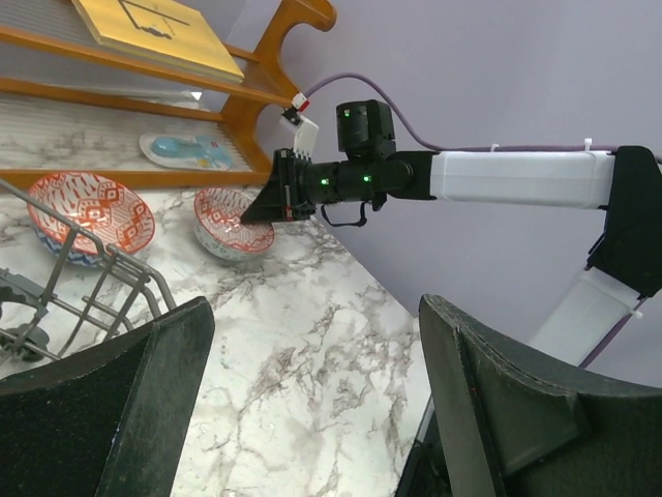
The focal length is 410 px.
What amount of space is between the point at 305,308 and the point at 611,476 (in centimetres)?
56.3

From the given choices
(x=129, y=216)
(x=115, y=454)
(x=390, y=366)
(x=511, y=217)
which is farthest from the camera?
(x=511, y=217)

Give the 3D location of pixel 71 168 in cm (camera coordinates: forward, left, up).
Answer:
(51.1, 33.5, 10.9)

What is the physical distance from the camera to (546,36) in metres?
0.600

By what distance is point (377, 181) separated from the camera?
0.503 m

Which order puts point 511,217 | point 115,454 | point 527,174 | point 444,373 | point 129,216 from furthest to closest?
1. point 511,217
2. point 129,216
3. point 527,174
4. point 444,373
5. point 115,454

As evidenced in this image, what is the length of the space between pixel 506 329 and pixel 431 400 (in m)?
0.227

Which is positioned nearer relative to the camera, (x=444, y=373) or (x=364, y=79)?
(x=444, y=373)

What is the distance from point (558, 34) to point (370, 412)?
0.609 meters

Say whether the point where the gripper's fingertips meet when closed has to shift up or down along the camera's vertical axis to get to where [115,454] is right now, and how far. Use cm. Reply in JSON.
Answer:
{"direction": "down", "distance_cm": 2.2}

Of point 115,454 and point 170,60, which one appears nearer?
point 115,454

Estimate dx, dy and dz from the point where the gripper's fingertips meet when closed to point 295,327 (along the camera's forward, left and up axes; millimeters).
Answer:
(418, 48, -84)

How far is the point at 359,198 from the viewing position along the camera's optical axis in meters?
0.538

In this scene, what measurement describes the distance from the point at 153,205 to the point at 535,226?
1.982 ft

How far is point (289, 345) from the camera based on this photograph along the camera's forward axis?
538mm

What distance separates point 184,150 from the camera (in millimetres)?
659

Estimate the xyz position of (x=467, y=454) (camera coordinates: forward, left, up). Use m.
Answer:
(0.098, -0.032, -0.049)

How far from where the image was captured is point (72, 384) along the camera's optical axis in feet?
0.233

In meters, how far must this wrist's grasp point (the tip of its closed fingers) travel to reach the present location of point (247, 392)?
0.342

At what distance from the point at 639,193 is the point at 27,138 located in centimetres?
67.3

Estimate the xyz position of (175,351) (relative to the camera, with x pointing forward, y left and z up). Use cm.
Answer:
(11.3, 4.5, -2.7)

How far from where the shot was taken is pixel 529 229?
0.691 metres

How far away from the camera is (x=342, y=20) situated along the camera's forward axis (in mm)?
718

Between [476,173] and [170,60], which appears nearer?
[476,173]

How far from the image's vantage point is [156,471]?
0.100 m

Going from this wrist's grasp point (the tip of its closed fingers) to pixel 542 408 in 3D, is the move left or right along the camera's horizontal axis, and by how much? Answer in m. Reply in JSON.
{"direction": "right", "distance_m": 0.039}

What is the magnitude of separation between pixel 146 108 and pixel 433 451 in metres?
0.694
